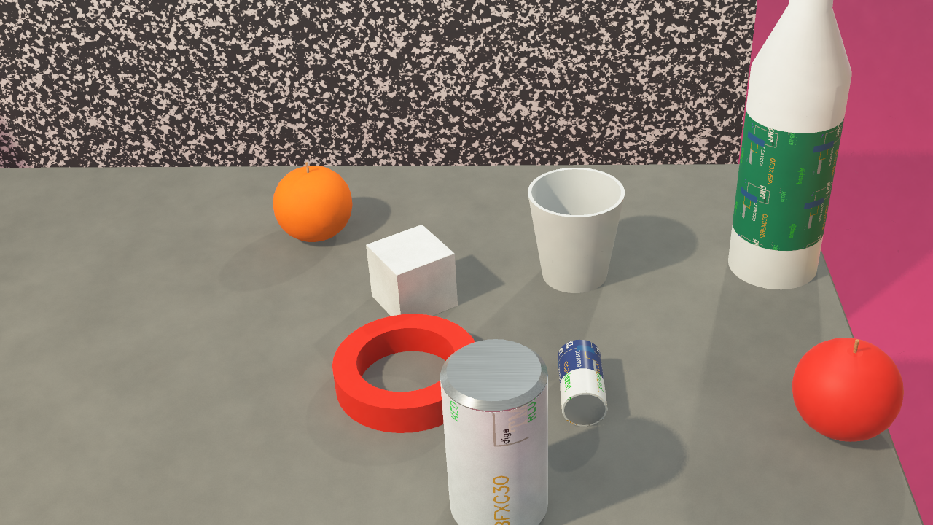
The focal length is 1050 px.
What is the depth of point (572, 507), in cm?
70.5
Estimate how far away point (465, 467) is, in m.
0.650
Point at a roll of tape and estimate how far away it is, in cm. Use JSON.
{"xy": [385, 343], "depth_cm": 83.7}
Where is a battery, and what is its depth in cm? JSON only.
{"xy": [582, 383], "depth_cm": 75.8}
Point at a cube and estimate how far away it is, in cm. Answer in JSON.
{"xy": [412, 273], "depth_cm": 85.1}
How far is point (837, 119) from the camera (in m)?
0.812
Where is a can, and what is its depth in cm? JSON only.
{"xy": [496, 433], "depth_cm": 62.5}
